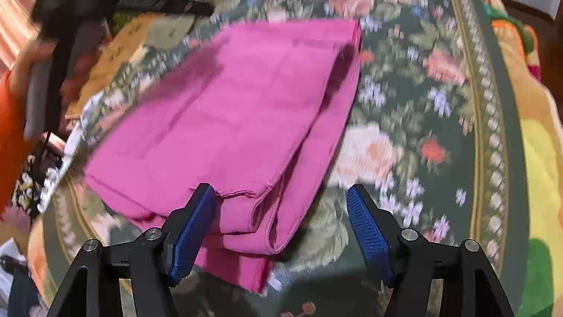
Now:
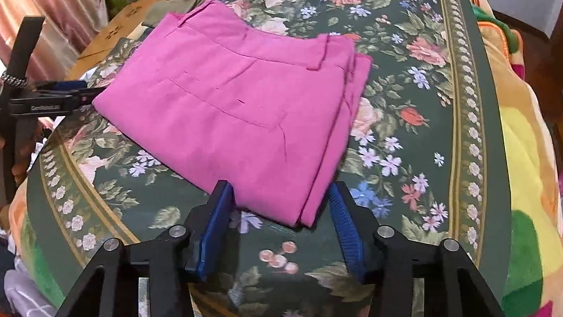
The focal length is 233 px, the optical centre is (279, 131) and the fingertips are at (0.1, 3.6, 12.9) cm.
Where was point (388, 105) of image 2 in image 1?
[408, 141]
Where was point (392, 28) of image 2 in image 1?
[406, 43]
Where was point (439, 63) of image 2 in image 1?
[458, 81]
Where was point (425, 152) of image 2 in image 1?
[447, 192]
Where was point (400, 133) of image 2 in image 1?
[422, 174]
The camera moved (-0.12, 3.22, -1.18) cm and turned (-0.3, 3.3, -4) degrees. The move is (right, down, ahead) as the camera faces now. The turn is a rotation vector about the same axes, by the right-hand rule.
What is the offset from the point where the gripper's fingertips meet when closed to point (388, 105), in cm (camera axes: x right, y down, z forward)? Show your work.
Match in image 1: (408, 141)
Lens distortion: too large to triangulate
Depth ≈ 16.5 cm
Right of the camera ≈ 8.4 cm
Down from the camera ≈ -1.9 cm
From the fingertips = (right, down, depth) − fingertips = (8.4, -1.9, 16.5) − (0.1, 3.6, 12.9) = (8.3, -5.5, 3.6) cm
If I closed now, would that point be between the fingertips? no
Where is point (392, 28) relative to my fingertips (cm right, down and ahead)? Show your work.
Match in image 1: (406, 43)
Lens distortion: too large to triangulate
Depth ≈ 23.3 cm
Right of the camera ≈ 13.3 cm
Down from the camera ≈ -12.2 cm
From the fingertips = (right, down, depth) − fingertips = (13.3, -12.2, 23.3) − (0.1, 3.6, 12.9) = (13.2, -15.8, 10.4) cm
If I closed now, would that point be between the fingertips? no
